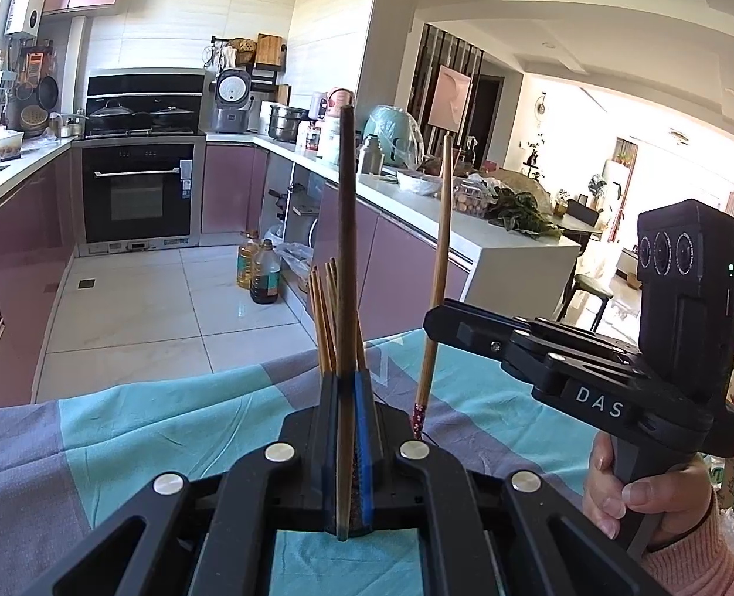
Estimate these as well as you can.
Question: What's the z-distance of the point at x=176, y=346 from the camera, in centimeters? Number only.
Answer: 139.7

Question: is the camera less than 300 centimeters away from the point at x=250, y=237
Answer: Yes.

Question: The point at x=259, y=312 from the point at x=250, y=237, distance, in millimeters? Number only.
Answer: 410

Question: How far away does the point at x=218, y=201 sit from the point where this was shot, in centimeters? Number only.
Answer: 218.6

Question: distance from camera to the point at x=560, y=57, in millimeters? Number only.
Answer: 2866

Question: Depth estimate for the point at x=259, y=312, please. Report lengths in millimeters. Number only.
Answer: 1780

